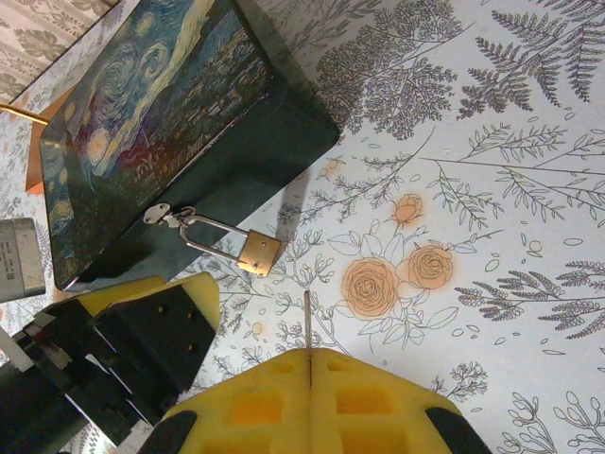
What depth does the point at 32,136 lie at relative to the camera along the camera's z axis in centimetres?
54.5

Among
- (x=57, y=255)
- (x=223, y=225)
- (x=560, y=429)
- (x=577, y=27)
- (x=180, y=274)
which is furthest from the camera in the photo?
(x=180, y=274)

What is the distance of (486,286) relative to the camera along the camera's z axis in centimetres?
20.5

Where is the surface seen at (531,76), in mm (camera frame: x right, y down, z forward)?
(131, -87, 211)

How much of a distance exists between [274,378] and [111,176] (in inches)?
9.92

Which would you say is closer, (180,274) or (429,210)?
(429,210)

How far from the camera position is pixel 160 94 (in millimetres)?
257

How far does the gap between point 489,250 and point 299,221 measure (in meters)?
0.13

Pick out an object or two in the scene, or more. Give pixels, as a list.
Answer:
- thin silvery key [307,322]

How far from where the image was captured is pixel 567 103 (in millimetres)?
199

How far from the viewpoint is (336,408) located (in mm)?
65

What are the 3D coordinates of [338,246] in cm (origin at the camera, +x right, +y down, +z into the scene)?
(2.3, 1.4, 25.9)

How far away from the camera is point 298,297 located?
0.883ft

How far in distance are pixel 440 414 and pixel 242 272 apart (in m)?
0.25

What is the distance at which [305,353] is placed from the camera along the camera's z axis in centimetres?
8.6

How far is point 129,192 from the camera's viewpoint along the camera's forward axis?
25.6cm

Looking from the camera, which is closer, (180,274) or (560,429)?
(560,429)
